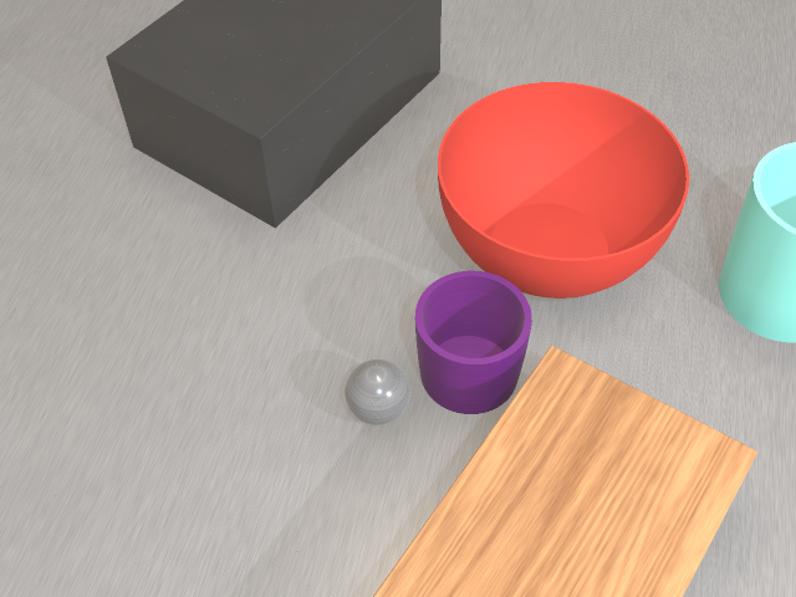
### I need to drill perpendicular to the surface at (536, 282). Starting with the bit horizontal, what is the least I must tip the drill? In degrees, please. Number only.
15

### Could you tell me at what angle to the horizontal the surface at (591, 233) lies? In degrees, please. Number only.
0

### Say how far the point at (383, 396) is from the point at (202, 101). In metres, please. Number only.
0.254

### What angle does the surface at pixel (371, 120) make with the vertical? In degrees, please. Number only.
0

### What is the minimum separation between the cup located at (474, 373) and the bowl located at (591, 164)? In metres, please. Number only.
0.006

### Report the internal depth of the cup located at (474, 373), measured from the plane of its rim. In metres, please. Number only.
0.062

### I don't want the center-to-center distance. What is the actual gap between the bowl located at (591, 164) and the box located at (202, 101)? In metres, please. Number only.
0.095

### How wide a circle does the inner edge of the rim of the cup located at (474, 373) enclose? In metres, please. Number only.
0.064

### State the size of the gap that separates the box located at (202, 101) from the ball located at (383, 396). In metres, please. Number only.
0.157

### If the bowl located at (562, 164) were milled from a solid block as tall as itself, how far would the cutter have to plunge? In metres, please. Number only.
0.085

